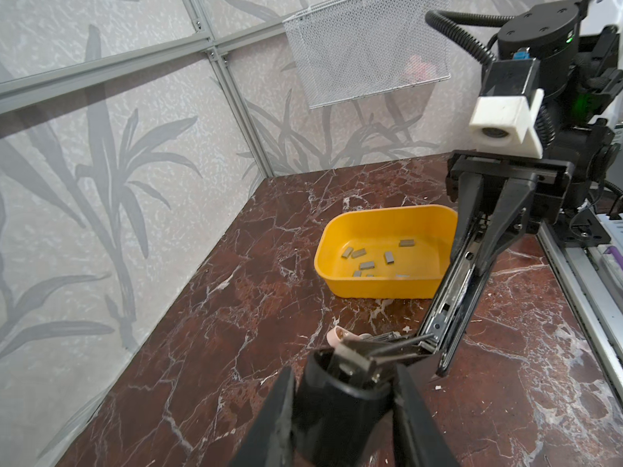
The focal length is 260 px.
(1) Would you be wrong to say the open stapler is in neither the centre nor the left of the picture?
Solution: No.
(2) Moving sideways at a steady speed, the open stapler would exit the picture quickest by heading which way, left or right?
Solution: Right.
